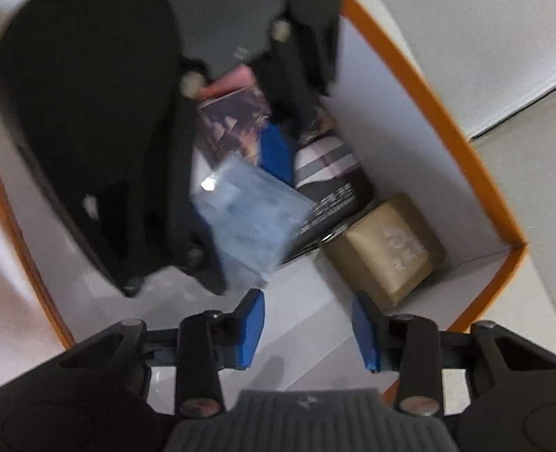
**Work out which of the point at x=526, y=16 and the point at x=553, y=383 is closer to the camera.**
The point at x=553, y=383.

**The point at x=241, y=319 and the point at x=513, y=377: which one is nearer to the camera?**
The point at x=513, y=377.

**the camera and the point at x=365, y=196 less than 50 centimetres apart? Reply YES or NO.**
YES.

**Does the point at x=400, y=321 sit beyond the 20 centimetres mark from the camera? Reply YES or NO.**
NO.

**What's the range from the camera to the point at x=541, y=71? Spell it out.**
Twenty-nine centimetres.

